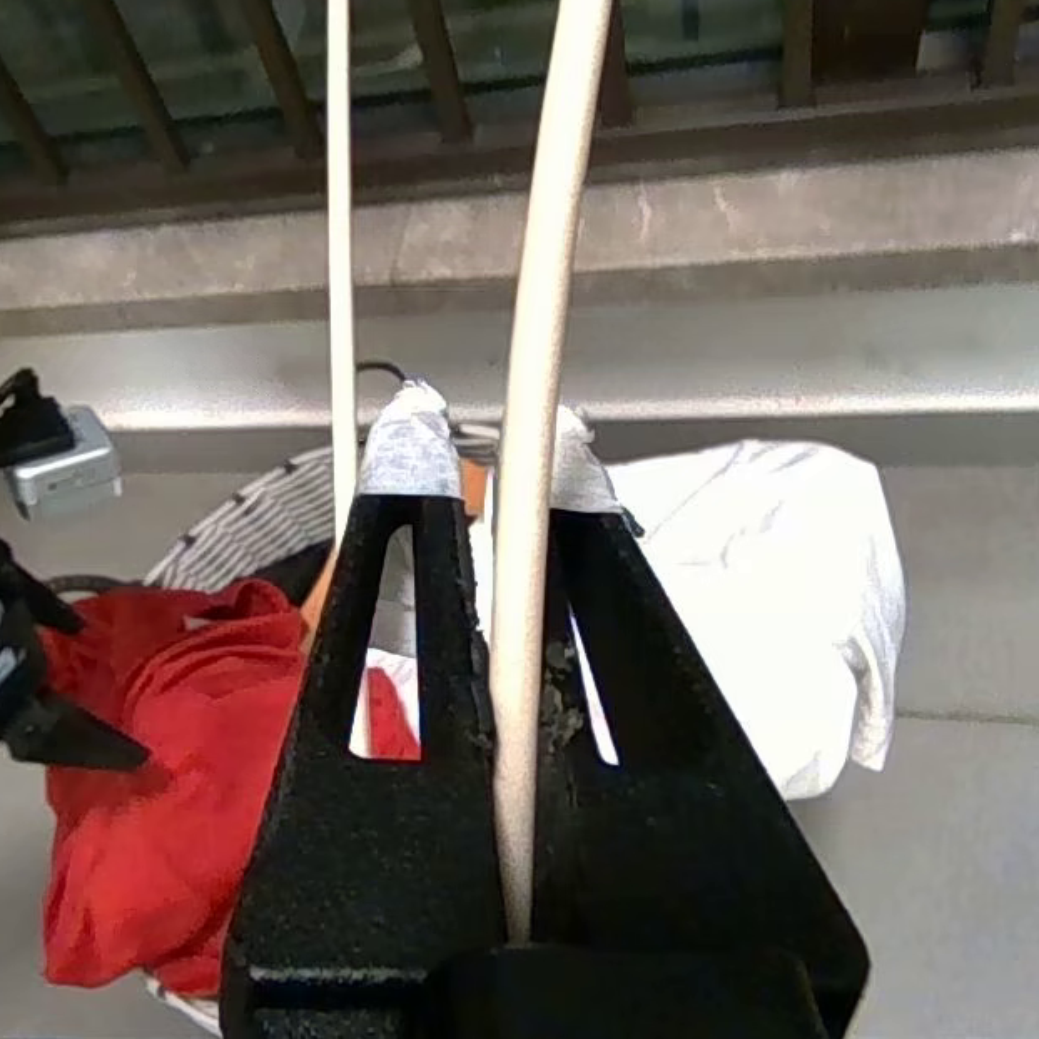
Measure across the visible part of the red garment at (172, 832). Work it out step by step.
Actual span ≈ 20.2 cm
Endpoints: (172, 989), (174, 592)
Span in the image = √((174 - 172)² + (989 - 592)²) = 397 px
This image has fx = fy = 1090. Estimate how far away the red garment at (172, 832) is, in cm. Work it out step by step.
Distance = focal length · actual span / span in the image = 1090 · 20.2 / 397 = 55.5 cm
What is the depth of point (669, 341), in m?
0.96
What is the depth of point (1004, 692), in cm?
84.4
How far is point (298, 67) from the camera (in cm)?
85.1
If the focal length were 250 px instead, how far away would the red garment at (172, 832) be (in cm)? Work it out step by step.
Distance = focal length · actual span / span in the image = 250 · 20.2 / 397 = 12.7 cm
